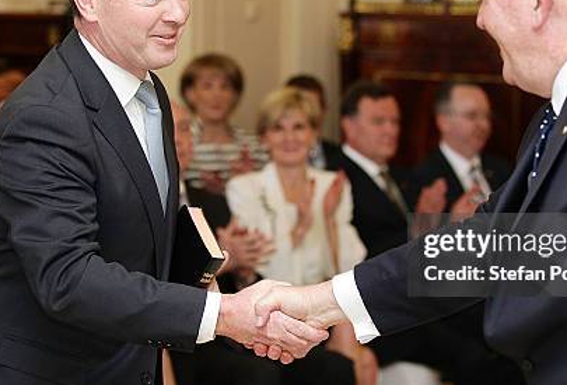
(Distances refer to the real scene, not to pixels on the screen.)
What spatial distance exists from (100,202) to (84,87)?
215 mm

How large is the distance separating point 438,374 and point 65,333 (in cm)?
278

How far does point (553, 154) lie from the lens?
2.12m

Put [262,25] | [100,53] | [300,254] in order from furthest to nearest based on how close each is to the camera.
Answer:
[262,25] > [300,254] > [100,53]

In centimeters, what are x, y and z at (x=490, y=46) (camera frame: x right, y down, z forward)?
(117, -82, 796)

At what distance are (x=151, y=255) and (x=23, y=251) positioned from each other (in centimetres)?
28

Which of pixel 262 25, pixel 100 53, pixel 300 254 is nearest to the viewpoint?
pixel 100 53

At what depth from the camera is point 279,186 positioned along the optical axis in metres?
5.10

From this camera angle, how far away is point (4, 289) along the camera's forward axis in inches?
100

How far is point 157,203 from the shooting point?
2600 millimetres

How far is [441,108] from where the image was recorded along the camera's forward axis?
6351 mm

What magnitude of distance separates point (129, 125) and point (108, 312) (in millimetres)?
368

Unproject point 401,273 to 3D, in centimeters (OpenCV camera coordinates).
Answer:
(22, 15, 265)

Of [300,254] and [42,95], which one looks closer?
[42,95]

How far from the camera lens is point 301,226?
493 centimetres

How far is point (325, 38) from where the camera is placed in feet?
28.7

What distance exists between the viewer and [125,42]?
259cm

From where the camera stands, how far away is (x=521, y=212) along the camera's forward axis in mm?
2160

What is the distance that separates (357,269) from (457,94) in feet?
12.4

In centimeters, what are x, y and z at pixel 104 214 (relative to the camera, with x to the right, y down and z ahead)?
(-32, 4, 252)

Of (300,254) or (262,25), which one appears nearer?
(300,254)

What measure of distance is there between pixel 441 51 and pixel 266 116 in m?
2.80
